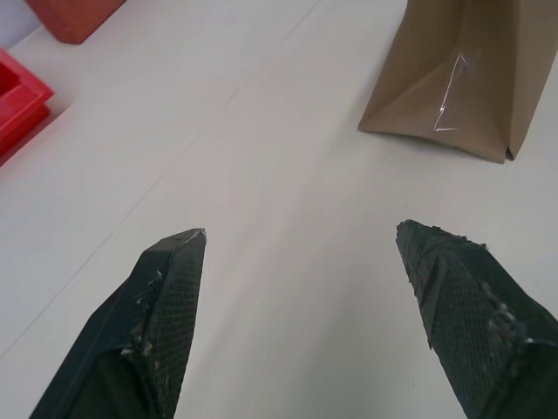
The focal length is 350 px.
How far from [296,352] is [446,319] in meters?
0.142

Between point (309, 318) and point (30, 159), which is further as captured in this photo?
point (30, 159)

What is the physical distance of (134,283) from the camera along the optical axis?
0.220 feet

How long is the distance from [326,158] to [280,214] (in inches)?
2.42

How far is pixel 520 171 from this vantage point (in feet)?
0.781

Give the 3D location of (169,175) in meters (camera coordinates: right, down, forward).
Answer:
(-0.100, -0.032, 0.313)

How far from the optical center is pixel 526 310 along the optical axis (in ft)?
0.194

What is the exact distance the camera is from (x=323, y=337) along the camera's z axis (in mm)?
202

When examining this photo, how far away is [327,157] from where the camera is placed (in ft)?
0.922

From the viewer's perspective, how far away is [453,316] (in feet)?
0.240

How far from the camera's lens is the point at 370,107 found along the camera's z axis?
0.272 m

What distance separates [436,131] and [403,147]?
1.04 inches

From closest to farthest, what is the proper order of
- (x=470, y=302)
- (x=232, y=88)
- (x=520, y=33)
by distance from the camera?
1. (x=470, y=302)
2. (x=520, y=33)
3. (x=232, y=88)

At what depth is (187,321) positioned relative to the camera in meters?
0.082

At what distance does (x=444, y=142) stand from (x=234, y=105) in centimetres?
19.6

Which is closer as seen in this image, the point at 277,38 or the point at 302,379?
the point at 302,379

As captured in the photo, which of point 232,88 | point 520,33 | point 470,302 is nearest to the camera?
point 470,302

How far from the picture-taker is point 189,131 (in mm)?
334

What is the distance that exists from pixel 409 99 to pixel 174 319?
25.6 centimetres

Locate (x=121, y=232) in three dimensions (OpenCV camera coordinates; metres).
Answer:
(-0.136, 0.018, 0.294)

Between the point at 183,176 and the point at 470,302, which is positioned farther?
the point at 183,176

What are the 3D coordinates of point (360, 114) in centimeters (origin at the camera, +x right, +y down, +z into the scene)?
(6.9, -8.3, 29.4)
